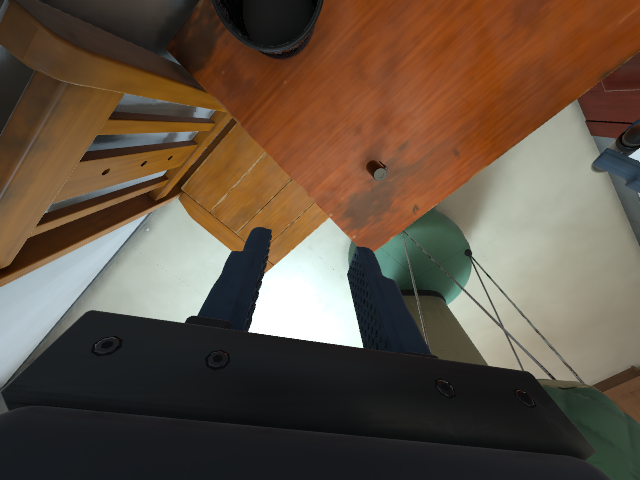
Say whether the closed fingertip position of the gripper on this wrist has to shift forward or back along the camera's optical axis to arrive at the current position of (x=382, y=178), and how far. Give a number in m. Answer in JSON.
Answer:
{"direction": "forward", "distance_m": 0.181}

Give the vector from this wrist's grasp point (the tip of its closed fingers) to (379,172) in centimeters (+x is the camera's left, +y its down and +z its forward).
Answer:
(-7.8, -9.0, 17.9)

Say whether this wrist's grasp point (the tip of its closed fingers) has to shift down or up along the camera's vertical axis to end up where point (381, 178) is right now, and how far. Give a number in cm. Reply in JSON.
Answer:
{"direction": "up", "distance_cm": 8.3}

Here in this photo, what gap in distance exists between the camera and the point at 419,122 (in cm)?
35.0

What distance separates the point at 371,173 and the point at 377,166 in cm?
1.1

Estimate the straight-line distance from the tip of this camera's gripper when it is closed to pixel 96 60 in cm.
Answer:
19.5

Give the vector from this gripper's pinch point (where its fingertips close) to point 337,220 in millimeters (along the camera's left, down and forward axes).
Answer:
(-31, -37, 255)

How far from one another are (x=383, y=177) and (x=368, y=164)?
4.1cm

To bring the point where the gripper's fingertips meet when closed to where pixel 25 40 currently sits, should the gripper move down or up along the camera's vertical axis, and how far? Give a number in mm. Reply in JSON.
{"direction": "up", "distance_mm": 120}

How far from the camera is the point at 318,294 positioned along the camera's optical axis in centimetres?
144.3

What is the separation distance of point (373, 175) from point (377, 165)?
0.017 meters

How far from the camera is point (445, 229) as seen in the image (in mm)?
1062

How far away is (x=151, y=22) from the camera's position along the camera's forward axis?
0.911 ft

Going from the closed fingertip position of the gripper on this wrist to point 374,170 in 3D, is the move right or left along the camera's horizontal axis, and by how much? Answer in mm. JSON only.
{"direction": "right", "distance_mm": 72}

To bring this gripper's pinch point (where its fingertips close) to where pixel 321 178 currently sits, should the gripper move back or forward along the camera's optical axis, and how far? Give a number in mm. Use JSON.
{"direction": "forward", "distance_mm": 226}

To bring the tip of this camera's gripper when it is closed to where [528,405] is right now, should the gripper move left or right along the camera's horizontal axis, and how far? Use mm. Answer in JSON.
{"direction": "right", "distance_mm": 53}

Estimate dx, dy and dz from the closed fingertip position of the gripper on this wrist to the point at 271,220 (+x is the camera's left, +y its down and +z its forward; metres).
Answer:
(0.135, -0.064, 0.629)

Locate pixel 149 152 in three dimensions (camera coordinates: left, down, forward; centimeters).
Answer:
(25.2, -12.9, 39.9)

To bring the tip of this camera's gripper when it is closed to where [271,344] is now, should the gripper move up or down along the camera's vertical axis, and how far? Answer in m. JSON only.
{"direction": "down", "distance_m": 0.016}

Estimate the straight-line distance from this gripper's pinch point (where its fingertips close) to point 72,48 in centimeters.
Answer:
19.1
